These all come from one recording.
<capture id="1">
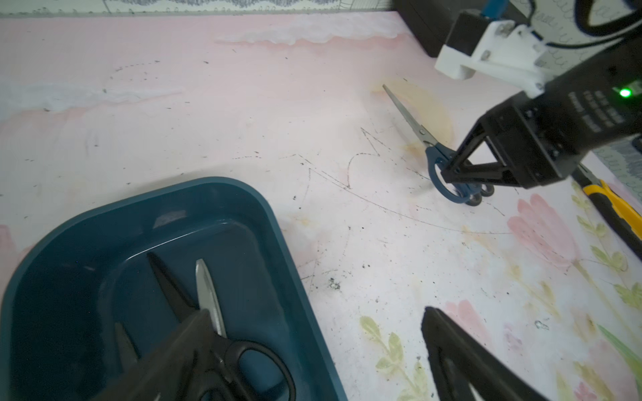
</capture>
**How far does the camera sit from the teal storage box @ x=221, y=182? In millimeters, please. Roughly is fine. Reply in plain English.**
Depth: 189 mm.

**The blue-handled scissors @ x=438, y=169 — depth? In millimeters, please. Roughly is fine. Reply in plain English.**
It's 280 mm away.

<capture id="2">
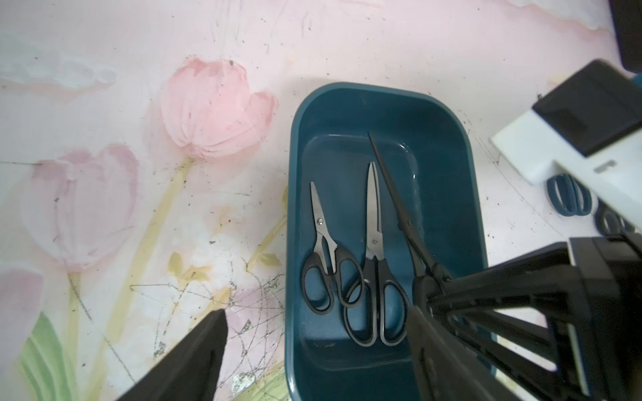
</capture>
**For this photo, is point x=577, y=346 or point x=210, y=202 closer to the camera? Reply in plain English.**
The closer one is point x=577, y=346.

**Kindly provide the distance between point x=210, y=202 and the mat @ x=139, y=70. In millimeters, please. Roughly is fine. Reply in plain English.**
I'd say 149 mm.

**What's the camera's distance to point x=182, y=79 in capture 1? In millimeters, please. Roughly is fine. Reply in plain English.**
Somewhere near 310 mm.

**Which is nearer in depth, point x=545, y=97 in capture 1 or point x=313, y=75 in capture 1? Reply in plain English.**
It's point x=545, y=97 in capture 1.

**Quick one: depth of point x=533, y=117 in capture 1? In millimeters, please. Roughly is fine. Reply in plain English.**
It's about 170 mm away.

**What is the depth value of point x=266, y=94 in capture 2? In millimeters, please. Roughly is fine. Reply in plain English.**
It's roughly 250 mm from the lens.

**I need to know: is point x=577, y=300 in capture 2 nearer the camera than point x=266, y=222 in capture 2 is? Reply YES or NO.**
YES.

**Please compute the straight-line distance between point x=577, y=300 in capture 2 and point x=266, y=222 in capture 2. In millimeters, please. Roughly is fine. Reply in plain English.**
My estimate is 206 mm.

